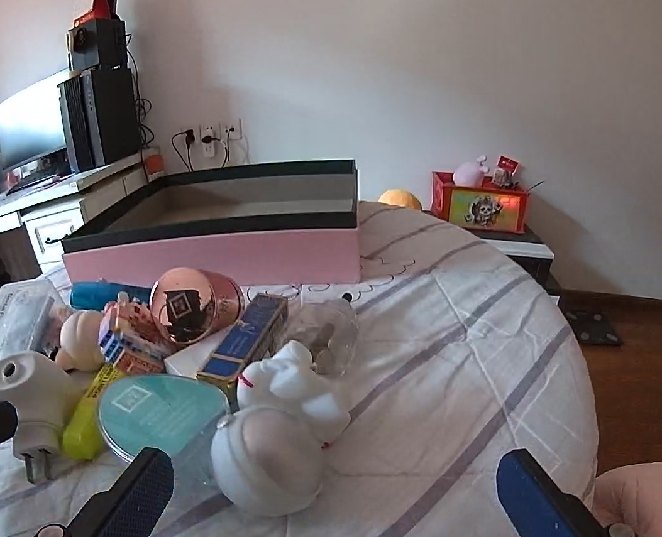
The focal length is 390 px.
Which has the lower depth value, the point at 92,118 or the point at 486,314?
Of the point at 92,118 and the point at 486,314, the lower depth value goes to the point at 486,314.
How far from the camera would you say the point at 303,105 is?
Along the camera's viewing axis, the point at 303,105 is 135.5 centimetres out.
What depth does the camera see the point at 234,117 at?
The camera depth at the point at 234,117 is 138.8 centimetres.
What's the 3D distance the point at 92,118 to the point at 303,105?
The point at 303,105 lies at a distance from the point at 92,118 of about 75.3 centimetres.
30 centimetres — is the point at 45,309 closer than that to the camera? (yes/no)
yes
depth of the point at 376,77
The z-distance from the camera to the point at 376,77 is 129.2 centimetres.
